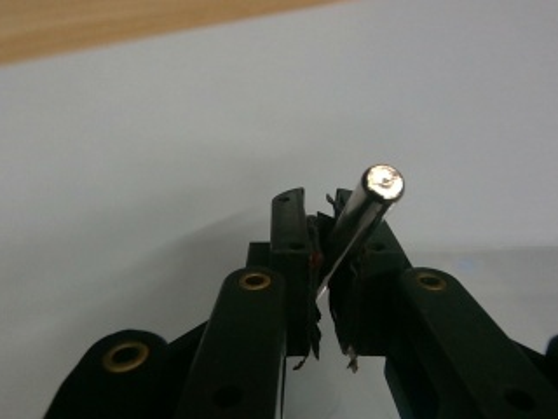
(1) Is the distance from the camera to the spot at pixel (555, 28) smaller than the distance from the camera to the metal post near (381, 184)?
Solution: no
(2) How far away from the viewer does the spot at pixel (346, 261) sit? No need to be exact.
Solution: 8 centimetres
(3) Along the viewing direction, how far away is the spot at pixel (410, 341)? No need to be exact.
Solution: 7 centimetres
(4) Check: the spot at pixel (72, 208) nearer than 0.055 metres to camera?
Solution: no
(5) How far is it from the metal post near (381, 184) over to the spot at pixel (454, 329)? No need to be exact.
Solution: 3 centimetres
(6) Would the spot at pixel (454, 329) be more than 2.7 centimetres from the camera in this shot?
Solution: yes
